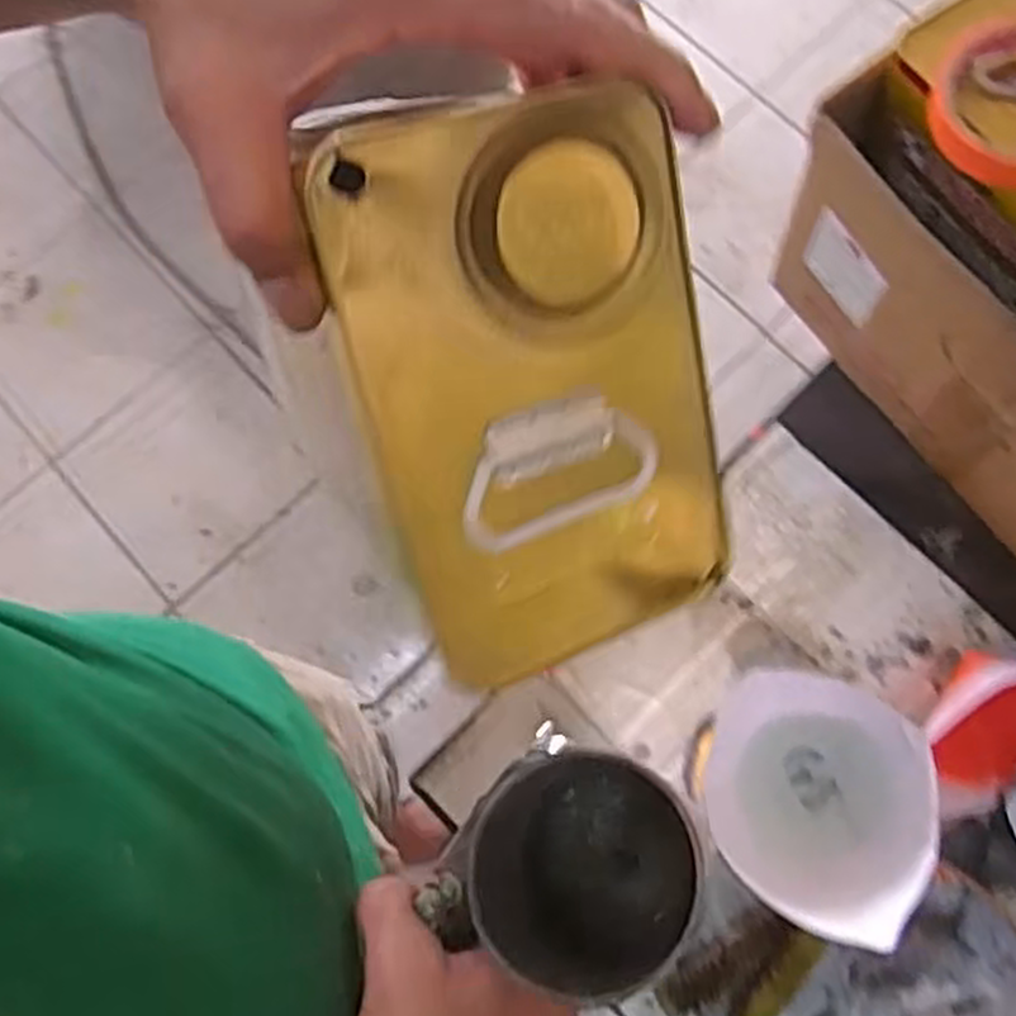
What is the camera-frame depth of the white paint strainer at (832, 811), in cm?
51.7
